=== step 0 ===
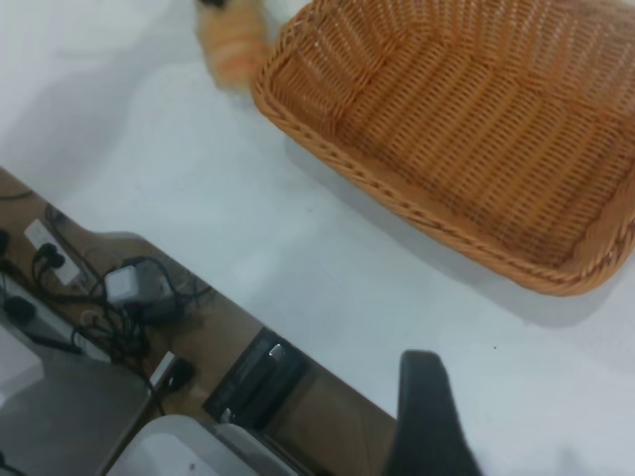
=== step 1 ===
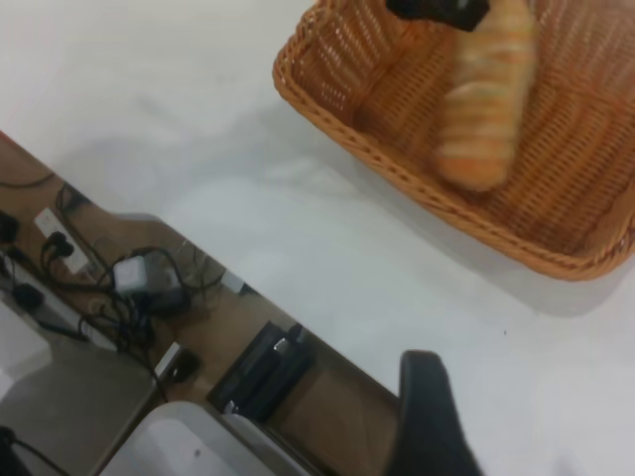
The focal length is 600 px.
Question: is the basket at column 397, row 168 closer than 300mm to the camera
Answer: no

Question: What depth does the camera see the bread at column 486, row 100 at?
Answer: Depth: 443mm.

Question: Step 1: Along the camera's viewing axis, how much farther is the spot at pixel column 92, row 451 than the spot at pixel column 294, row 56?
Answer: The spot at pixel column 92, row 451 is farther by 754mm.

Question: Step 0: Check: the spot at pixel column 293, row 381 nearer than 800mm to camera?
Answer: no

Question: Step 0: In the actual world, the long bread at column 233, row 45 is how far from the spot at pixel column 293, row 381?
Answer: Approximately 970mm.

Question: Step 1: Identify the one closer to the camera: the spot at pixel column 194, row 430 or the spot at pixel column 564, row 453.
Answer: That's the spot at pixel column 564, row 453.

